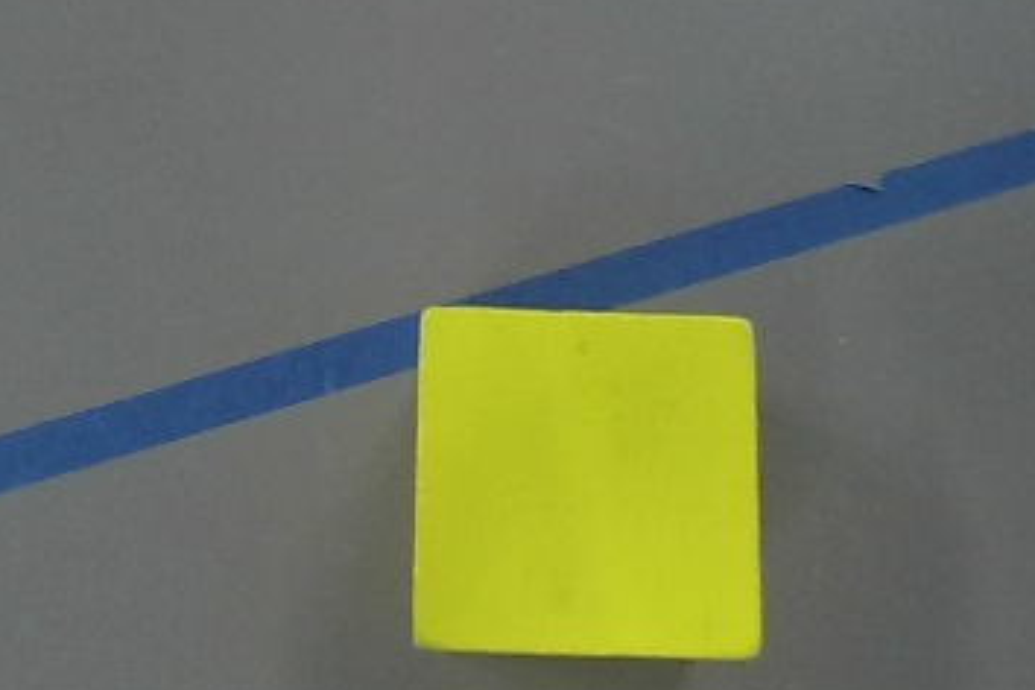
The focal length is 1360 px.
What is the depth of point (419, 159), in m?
0.256
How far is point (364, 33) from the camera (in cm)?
26.1
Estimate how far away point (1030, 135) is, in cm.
25.9
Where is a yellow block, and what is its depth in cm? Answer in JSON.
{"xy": [589, 498], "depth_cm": 19.5}
